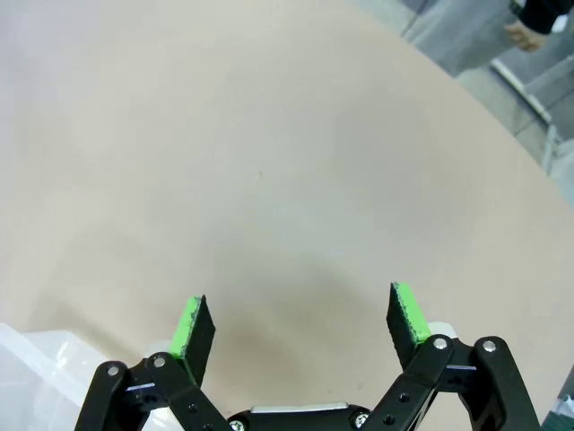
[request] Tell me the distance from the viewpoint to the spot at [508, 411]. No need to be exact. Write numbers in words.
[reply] Six centimetres
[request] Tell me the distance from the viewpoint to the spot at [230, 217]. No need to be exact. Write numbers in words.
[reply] Twenty-four centimetres
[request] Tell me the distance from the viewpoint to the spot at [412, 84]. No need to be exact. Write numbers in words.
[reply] Twenty-eight centimetres
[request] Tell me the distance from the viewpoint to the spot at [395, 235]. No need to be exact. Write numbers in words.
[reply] Twenty-six centimetres
